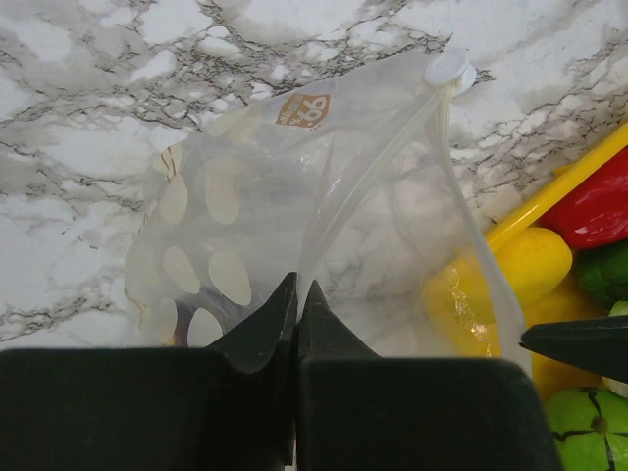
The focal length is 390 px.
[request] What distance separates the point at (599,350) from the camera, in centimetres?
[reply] 14.6cm
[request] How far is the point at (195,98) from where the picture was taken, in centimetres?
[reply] 32.2cm
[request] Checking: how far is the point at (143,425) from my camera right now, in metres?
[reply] 0.029m
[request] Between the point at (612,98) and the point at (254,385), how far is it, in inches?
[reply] 18.6in
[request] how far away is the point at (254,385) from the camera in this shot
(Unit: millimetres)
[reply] 48mm
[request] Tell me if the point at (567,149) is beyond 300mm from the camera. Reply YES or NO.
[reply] YES
